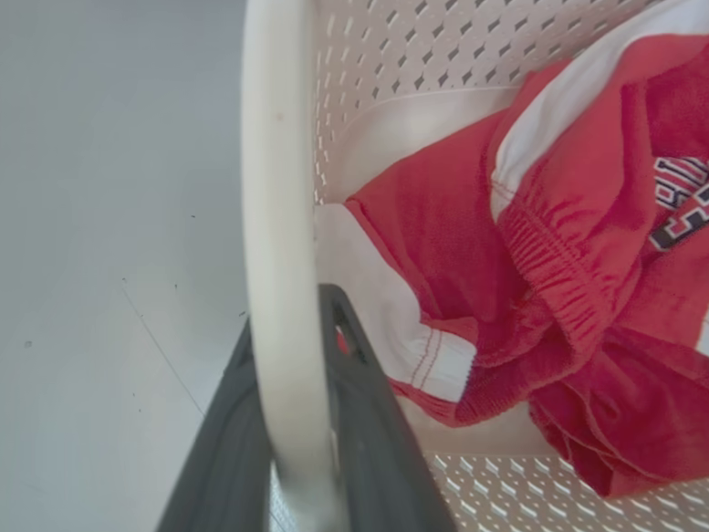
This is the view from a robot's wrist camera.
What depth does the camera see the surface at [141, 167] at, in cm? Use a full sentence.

The camera sees the surface at [141, 167] at a depth of 21.8 cm.

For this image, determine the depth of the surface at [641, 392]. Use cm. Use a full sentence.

From the viewpoint of this photo, the surface at [641, 392] is 18.0 cm away.

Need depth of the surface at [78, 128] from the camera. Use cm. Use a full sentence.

The estimated depth of the surface at [78, 128] from the camera is 21.5 cm.

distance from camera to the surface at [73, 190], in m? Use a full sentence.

Looking through the camera, the surface at [73, 190] is about 0.214 m away.

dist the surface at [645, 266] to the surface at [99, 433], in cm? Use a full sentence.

Between the surface at [645, 266] and the surface at [99, 433], the distance is 25.2 cm.

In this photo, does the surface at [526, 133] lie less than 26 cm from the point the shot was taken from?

yes

